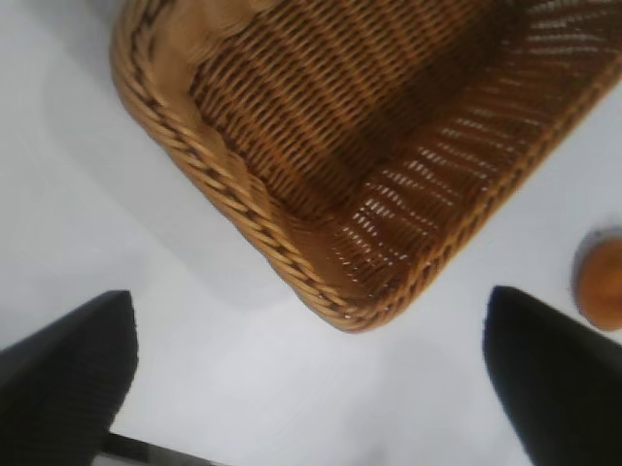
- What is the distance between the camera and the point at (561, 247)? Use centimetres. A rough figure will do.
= 39
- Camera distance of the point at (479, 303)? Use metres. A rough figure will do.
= 0.38
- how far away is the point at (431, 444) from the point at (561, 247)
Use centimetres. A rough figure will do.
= 19
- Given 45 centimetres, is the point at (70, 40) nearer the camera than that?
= yes
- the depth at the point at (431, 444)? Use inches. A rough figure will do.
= 16
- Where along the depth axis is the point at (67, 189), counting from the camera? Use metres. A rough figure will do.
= 0.27
